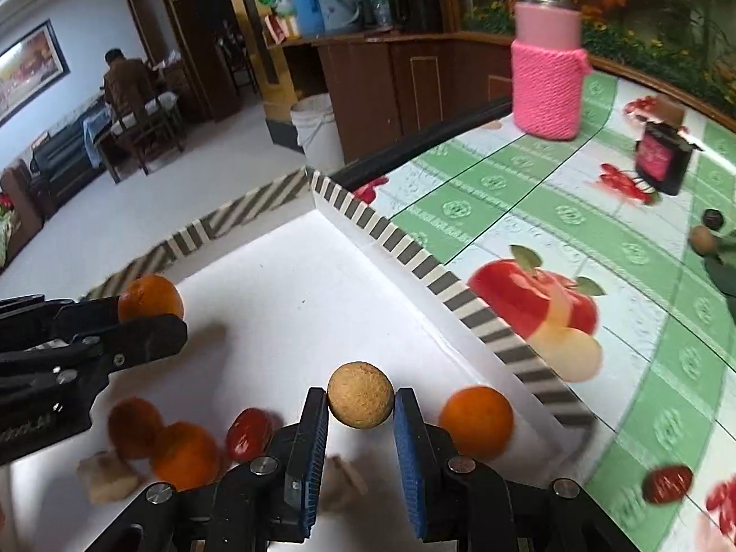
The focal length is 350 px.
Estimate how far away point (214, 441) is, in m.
0.14
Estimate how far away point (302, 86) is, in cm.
165.7
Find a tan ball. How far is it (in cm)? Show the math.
Location: (360, 394)
Endpoints: (355, 361), (366, 429)
Size in pixels = sqrt((366 - 355)^2 + (429 - 361)^2) = 69 px
True size: about 2.4 cm
Depth = focal length * true size / size in pixels = 350 * 2.4 / 69 = 12.2 cm
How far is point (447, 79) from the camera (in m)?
1.09
